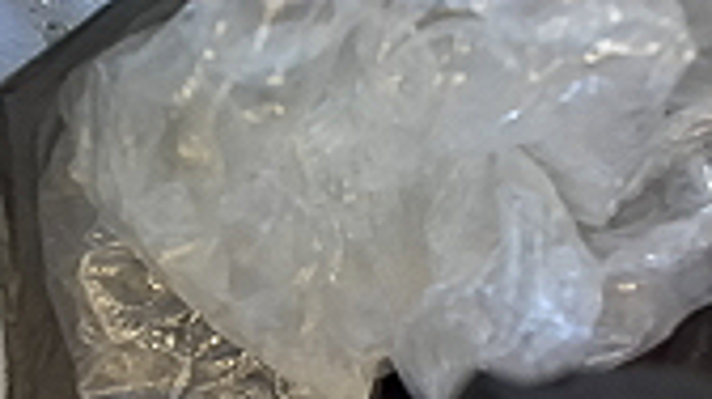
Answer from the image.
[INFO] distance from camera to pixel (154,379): 152 mm
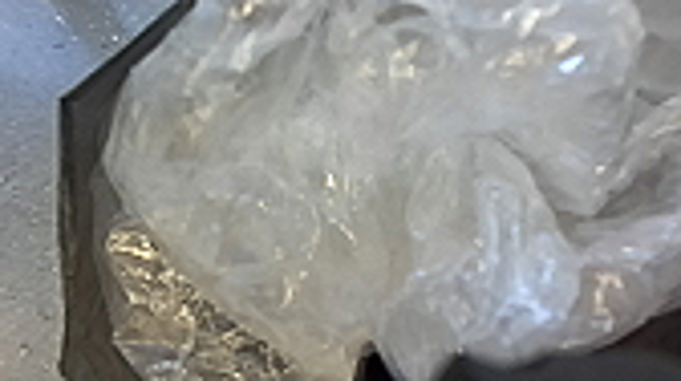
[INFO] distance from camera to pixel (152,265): 152 mm
